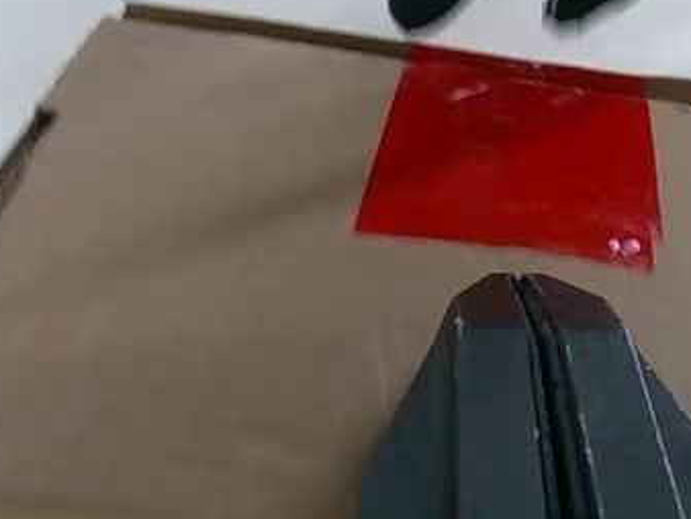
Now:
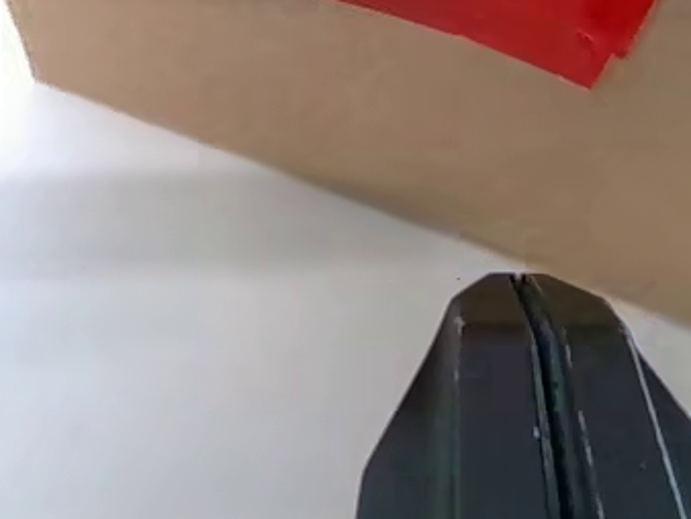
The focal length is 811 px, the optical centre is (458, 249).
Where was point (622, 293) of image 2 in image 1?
hidden
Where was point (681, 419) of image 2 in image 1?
on the gripper
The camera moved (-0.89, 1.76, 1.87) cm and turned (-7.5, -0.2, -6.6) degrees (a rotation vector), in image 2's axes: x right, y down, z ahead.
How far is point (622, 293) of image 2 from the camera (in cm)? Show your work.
Same point in image 1: hidden, so can't triangulate
Depth ≈ 12.9 cm
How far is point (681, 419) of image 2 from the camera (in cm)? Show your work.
Same point in image 1: it moves with the camera, so can't triangulate
Depth ≈ 6.8 cm
